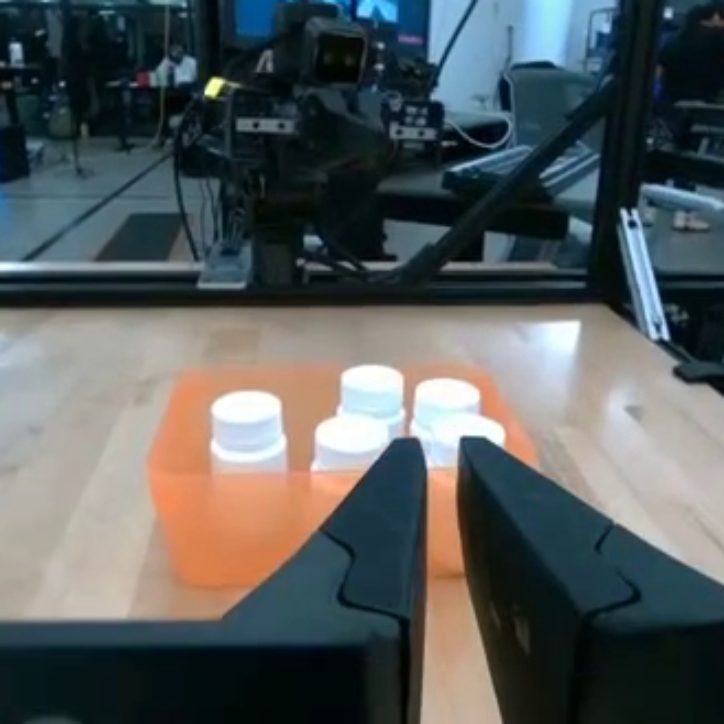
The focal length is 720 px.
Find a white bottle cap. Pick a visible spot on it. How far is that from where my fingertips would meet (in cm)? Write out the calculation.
Where the fingertips would meet: pixel (435, 461), depth ≈ 11.0 cm
White bottle cap: pixel (370, 384), depth ≈ 39.3 cm
Forward = object depth − fingertip depth = 39.3 − 11.0 = 28.3 cm
Right of the fingertips ≈ -0.9 cm
Down from the fingertips ≈ 0.7 cm
Total distance = √(forward² + right² + down²) = √(28.3² + (-0.9)² + 0.7²) = 28.3 cm
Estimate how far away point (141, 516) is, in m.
0.39
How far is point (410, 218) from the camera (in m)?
1.09
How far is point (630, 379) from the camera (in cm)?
58.7
